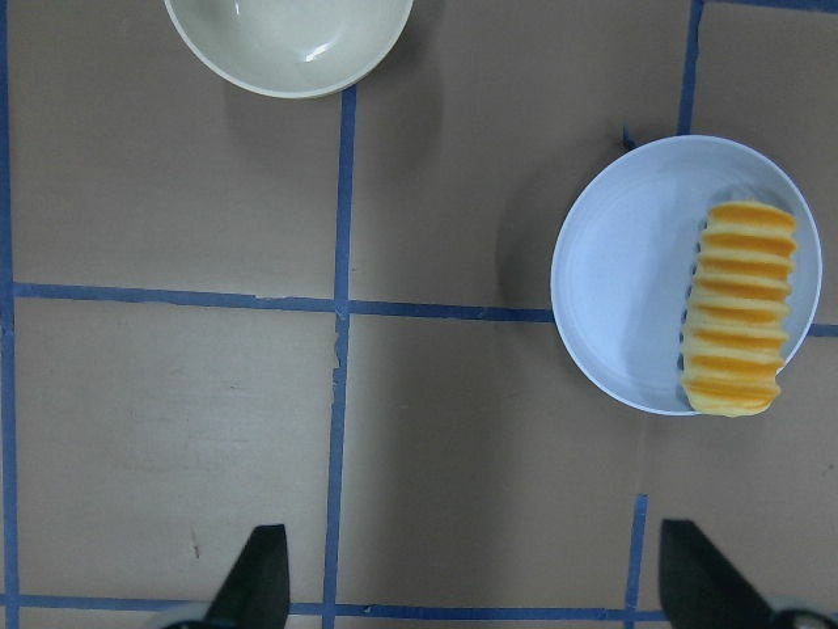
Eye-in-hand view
(1) How far are you from the plate at (623, 256)? Measure from the fingertips.
A) 8.5 inches
B) 13.2 inches
Solution: B)
(2) How far are you from the bread at (735, 334)? Measure from the fingertips.
A) 8.5 inches
B) 19.0 inches
C) 12.7 inches
D) 5.7 inches
Solution: C)
